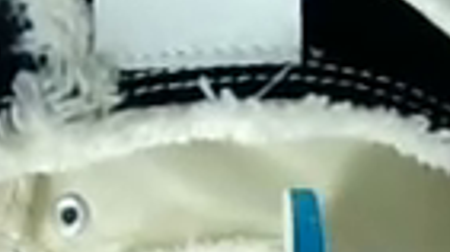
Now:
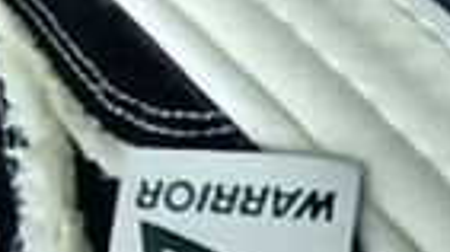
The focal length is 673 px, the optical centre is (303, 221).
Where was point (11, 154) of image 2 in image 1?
out of view
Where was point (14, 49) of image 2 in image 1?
out of view
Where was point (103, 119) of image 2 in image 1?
out of view
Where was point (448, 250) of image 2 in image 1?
out of view
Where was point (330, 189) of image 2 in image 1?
out of view
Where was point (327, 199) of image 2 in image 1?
out of view
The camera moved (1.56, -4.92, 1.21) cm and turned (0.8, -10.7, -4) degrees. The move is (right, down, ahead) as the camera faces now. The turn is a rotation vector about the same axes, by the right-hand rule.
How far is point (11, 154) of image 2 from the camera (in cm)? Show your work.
In image 1: out of view, so can't triangulate
Estimated depth: about 11.0 cm
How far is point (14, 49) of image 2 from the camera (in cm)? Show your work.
In image 1: out of view, so can't triangulate
Estimated depth: about 11.4 cm
